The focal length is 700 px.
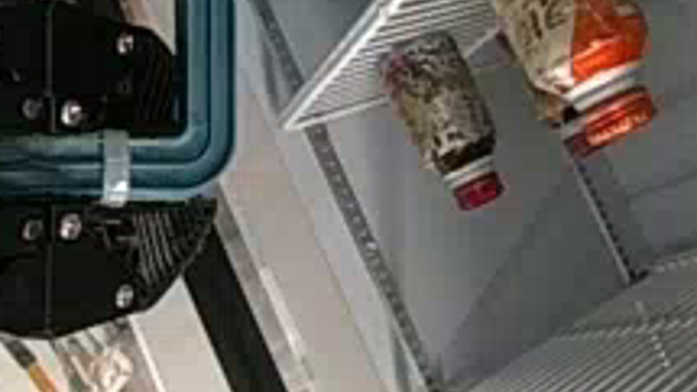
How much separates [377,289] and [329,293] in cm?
4.6

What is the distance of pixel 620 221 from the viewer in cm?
77.9

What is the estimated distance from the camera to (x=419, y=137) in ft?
1.747

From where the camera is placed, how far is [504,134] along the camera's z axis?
2.488ft

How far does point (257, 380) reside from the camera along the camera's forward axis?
1.956ft

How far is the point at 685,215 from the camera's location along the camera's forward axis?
0.720m

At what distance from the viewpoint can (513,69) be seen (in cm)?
79.0

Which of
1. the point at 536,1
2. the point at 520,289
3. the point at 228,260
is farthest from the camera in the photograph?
the point at 520,289

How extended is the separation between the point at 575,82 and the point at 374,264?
0.340 meters

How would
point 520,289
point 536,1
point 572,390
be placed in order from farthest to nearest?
point 520,289 → point 572,390 → point 536,1

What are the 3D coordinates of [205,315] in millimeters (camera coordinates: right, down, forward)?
(-115, 99, 600)

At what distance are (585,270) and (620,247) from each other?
5.9 centimetres

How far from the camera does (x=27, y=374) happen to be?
4.899 metres

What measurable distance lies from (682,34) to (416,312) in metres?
0.372

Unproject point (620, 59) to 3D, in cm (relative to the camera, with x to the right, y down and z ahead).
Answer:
(13.7, -6.8, 33.6)

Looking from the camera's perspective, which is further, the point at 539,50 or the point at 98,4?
the point at 98,4

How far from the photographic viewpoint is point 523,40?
1.170ft

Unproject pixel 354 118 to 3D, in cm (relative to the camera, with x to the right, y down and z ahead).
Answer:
(0.8, -7.6, 68.9)

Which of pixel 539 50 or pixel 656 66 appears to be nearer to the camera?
pixel 539 50

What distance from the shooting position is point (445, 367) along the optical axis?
0.654 metres

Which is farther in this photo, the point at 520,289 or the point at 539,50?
the point at 520,289

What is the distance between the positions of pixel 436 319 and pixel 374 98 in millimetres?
219

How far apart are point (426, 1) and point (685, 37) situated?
1.026 ft
